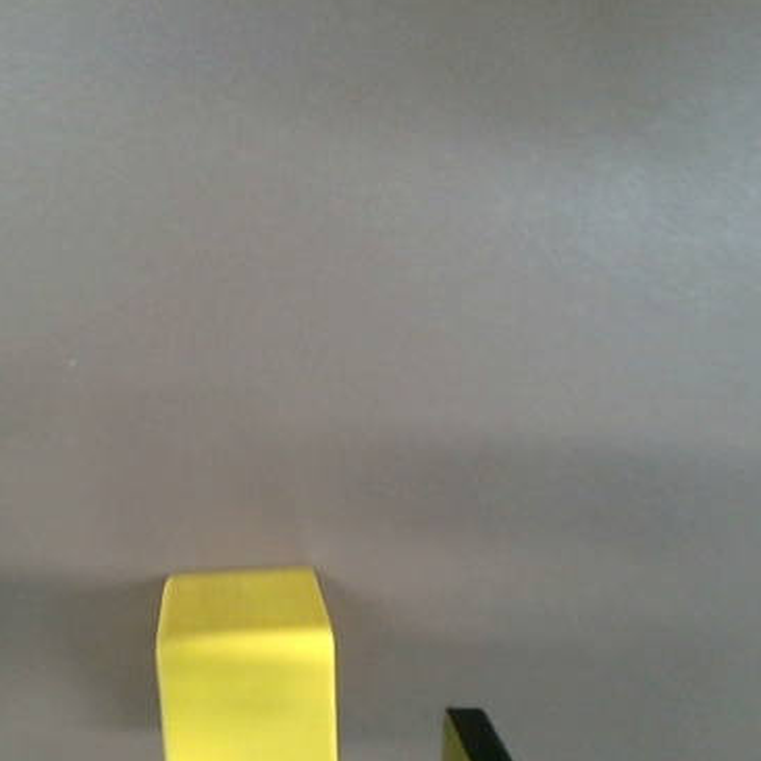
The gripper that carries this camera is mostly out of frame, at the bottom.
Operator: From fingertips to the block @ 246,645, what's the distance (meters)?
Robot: Approx. 0.07 m.
